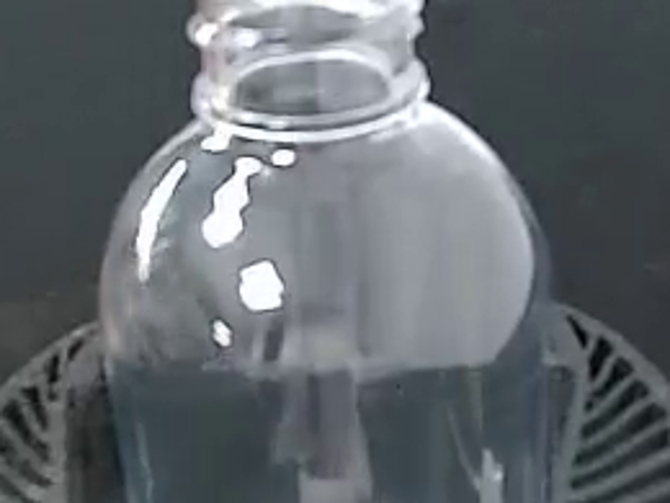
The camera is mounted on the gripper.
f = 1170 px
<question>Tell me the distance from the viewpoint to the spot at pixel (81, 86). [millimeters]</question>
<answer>383 mm</answer>
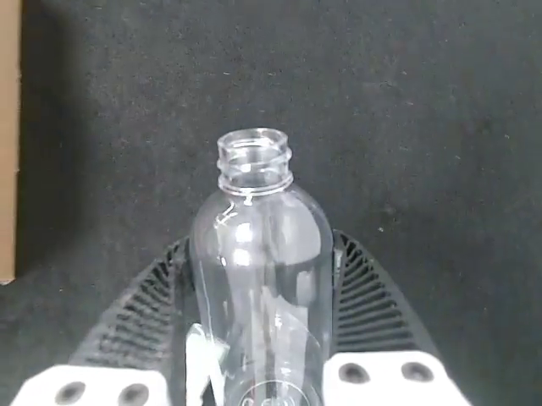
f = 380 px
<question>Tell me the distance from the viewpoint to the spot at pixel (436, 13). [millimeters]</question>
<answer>208 mm</answer>
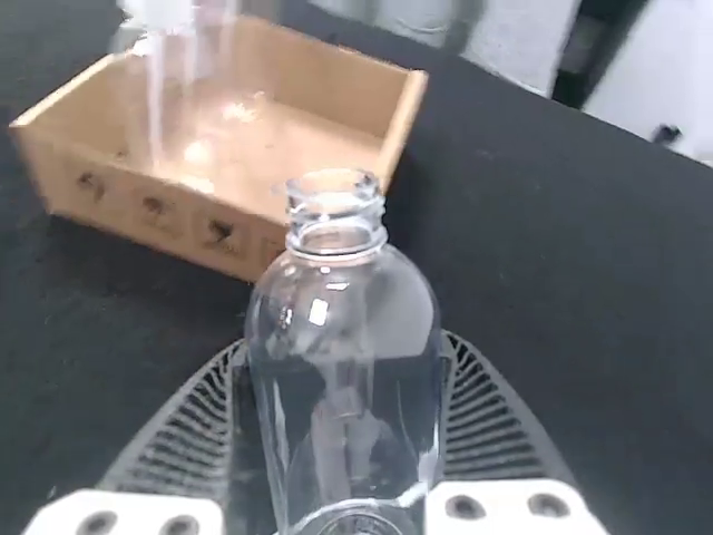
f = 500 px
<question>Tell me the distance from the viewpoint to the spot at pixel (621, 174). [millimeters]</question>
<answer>352 mm</answer>
